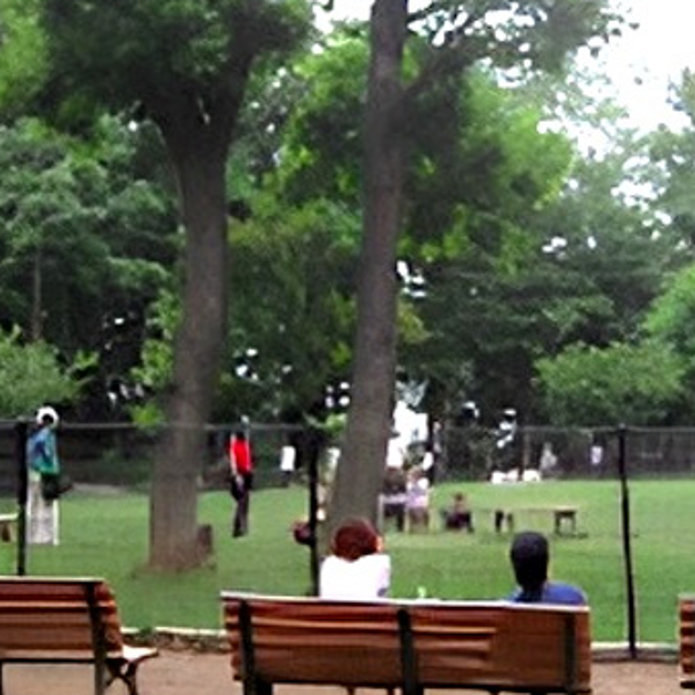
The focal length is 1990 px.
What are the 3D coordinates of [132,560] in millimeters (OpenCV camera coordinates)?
(-2174, 2153, 20392)

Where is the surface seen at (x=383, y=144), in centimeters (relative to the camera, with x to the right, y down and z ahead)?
(44, -251, 2462)

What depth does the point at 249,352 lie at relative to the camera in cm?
5126

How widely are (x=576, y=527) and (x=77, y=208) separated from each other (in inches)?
1305

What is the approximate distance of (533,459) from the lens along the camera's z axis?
20.7 metres

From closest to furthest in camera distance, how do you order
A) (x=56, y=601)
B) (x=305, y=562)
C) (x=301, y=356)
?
(x=56, y=601) → (x=305, y=562) → (x=301, y=356)

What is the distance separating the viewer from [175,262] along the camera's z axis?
5925cm

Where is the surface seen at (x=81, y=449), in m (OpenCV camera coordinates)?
(-2.73, 1.04, 20.63)

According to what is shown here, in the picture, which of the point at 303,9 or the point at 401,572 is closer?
the point at 401,572

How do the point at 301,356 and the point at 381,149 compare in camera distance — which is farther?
the point at 301,356

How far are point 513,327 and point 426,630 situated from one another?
6131 centimetres

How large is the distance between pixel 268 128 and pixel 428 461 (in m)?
34.3

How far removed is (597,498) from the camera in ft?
70.4

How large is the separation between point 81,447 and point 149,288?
37817 millimetres

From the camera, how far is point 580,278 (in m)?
74.2

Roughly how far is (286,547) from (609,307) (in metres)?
54.6

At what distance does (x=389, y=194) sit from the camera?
24.7 metres

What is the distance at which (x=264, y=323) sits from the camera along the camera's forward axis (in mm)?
49362

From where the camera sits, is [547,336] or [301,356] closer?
[301,356]

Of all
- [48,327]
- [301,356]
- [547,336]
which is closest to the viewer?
[301,356]

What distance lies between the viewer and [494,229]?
28.3 m

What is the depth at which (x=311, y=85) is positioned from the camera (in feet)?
90.9

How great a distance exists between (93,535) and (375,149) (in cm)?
635
